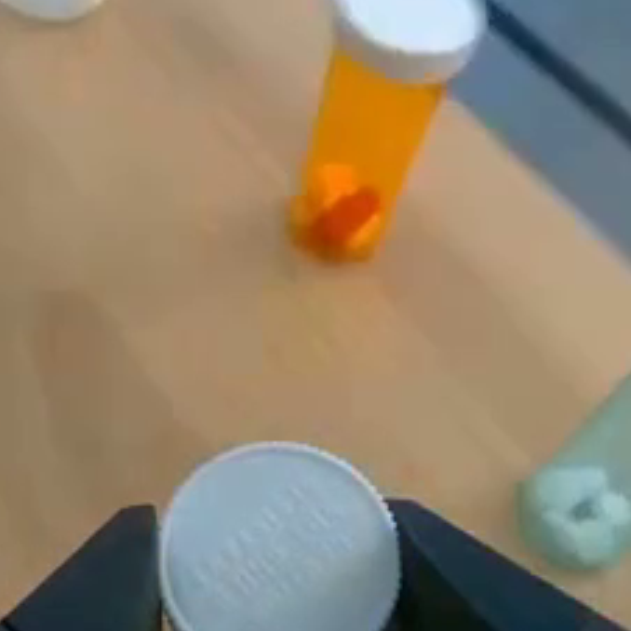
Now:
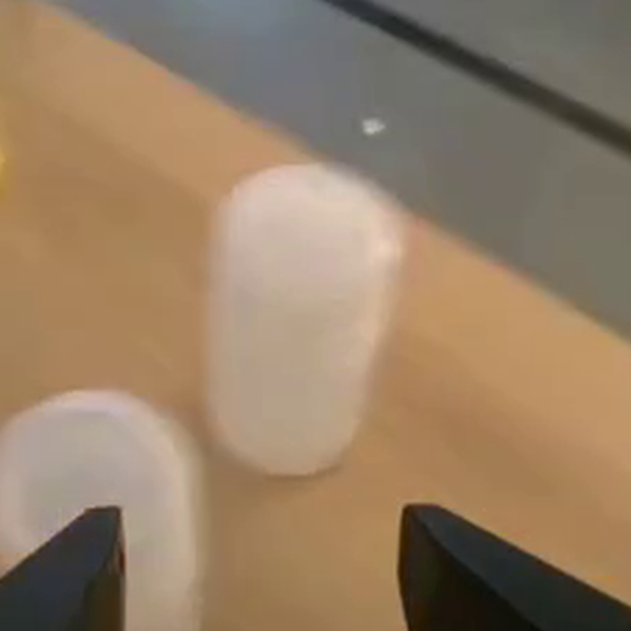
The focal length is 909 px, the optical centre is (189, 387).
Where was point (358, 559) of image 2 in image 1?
[62, 83]
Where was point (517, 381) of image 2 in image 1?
[250, 14]
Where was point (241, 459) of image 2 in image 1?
[4, 6]
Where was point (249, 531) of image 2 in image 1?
out of view
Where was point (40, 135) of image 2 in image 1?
out of view
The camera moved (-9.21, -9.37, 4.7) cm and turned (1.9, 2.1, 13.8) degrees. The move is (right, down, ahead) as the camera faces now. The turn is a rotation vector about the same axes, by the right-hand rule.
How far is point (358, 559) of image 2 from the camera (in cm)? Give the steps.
Match in image 1: (62, 83)
Lens distortion: small
Without the rotation = (62, 83) rotated by (-1.9, -2.1, -13.8) degrees = (-36, 157)
Shift in y = 157 - 559 = -402 px
Pixels from centre = 157 - 387 = -230 px
Depth = (focal length * move down - pixels from centre * move ahead) / shift = (909 * (-9.37) - (-230) * 4.7) / (-402) = (-8517.33 - (-1081)) / (-402) = -7436.33 / (-402) = 18.5 cm
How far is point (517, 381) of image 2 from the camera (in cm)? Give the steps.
Match in image 1: (250, 14)
Lens distortion: small
Without the rotation = (250, 14) rotated by (-1.9, -2.1, -13.8) degrees = (130, 49)
Shift in x = 130 - 517 = -387 px
Pixels from centre = 130 - 189 = -59 px
Depth = (focal length * move right - pixels from centre * move ahead) / shift = (909 * (-9.21) - (-59) * 4.7) / (-387) = (-8371.89 - (-277.3)) / (-387) = -8094.59 / (-387) = 20.9 cm
